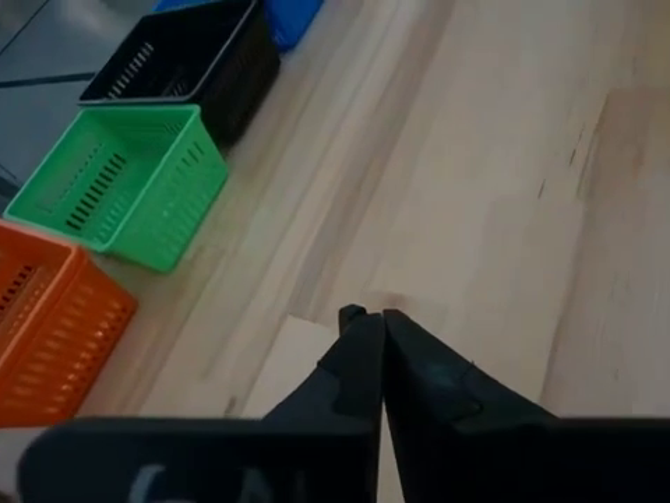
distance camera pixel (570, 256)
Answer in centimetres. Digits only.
20.1
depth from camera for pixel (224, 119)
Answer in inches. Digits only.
13.4
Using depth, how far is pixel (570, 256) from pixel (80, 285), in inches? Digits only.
10.4
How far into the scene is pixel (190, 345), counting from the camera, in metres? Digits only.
0.263
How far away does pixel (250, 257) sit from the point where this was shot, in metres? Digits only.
0.282
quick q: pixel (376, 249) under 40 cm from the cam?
Yes.
